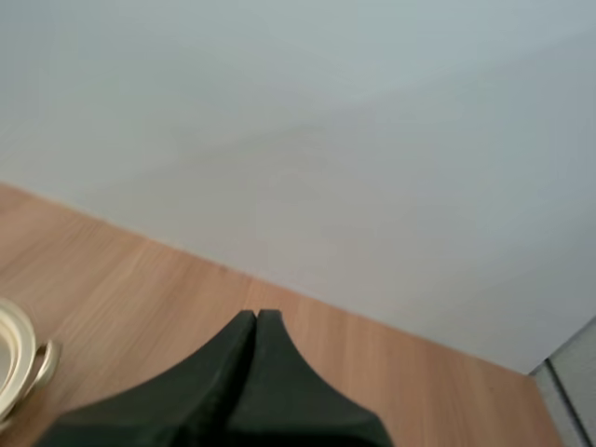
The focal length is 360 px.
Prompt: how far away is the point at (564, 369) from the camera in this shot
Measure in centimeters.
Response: 54.7 cm

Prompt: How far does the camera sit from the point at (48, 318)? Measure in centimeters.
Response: 42.4 cm

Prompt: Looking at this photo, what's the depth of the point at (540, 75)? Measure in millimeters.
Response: 364 mm

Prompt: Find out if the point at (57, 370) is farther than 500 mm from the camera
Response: No

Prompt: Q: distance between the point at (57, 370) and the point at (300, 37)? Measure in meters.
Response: 0.440 m

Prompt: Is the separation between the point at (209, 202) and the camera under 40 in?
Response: Yes

